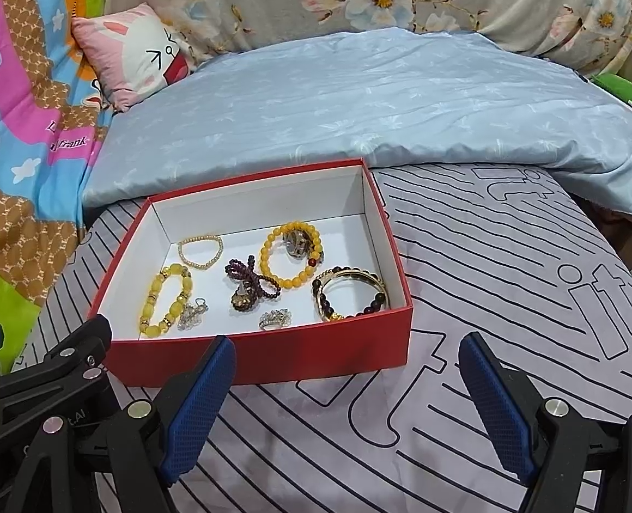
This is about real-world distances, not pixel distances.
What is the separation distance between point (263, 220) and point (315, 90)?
1.253 ft

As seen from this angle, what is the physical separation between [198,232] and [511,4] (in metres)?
1.162

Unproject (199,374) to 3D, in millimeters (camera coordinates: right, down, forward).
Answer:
(-34, 33, 88)

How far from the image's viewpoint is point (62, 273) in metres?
0.361

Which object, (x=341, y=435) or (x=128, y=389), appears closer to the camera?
(x=341, y=435)

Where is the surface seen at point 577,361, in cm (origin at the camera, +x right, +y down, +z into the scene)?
(19.2, 8.1, 18.7)

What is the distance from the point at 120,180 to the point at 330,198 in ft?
1.099

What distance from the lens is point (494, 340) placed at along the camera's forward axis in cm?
22.0

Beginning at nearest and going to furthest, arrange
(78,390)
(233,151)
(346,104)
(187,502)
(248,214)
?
(78,390) < (187,502) < (248,214) < (233,151) < (346,104)

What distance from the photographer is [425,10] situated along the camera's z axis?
0.856 metres

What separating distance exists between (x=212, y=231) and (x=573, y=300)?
36.2 centimetres

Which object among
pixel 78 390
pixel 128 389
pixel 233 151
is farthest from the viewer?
pixel 233 151

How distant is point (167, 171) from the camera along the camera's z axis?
432 millimetres

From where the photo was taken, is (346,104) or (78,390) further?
(346,104)

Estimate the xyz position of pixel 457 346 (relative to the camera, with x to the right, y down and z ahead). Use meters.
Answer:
(0.102, 0.066, 0.224)

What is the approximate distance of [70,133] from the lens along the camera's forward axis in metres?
0.540

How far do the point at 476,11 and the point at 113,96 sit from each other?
45.87 inches

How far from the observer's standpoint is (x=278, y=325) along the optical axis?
0.866 ft

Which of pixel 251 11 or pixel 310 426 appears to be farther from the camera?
pixel 251 11

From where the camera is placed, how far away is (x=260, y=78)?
737mm

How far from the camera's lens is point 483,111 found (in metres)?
0.458

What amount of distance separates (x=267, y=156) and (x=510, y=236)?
299 mm

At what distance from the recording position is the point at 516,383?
2.91 inches
